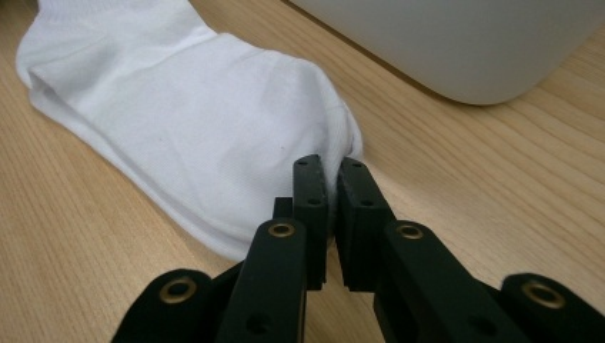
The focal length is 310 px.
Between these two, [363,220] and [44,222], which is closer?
[363,220]

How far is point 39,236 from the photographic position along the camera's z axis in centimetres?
12.6

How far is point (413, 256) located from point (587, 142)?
0.400ft

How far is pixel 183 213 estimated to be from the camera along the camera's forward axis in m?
0.11

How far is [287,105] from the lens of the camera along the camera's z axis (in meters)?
0.13

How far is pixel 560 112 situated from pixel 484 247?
3.03 inches

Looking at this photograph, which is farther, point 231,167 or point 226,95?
point 226,95

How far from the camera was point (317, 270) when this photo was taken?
78 mm

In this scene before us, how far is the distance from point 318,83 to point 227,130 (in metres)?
0.04

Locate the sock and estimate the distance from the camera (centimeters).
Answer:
(177, 107), 14.7 centimeters

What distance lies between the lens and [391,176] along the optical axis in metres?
0.13

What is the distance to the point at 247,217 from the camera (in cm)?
10.5

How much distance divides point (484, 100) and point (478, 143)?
0.061ft

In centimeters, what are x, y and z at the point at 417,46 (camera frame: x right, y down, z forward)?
(4.9, -5.3, 13.1)

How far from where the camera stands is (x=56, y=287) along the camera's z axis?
0.380 feet

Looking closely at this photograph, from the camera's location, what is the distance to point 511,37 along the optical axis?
0.341 feet

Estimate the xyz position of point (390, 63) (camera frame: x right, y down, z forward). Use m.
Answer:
(0.043, -0.052, 0.151)

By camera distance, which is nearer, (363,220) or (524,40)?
(363,220)
